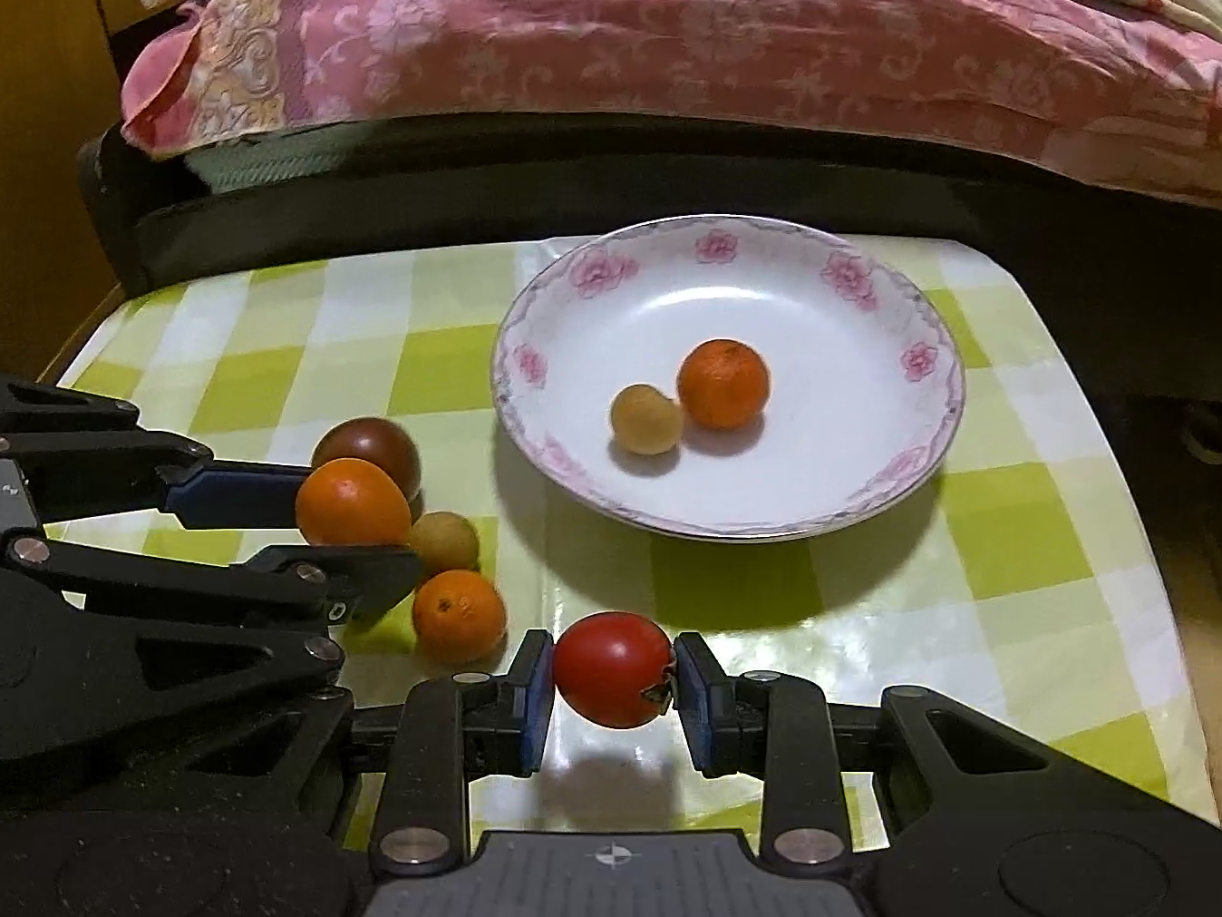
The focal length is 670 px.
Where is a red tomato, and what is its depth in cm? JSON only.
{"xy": [610, 658], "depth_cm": 13.9}
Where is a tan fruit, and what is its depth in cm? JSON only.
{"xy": [645, 421], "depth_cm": 23.9}
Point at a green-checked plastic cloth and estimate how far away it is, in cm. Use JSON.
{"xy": [1008, 589], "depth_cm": 20.9}
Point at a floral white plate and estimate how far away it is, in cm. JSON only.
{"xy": [867, 400], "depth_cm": 25.7}
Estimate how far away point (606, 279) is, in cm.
29.9
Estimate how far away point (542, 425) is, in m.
0.248
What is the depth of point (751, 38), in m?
0.271
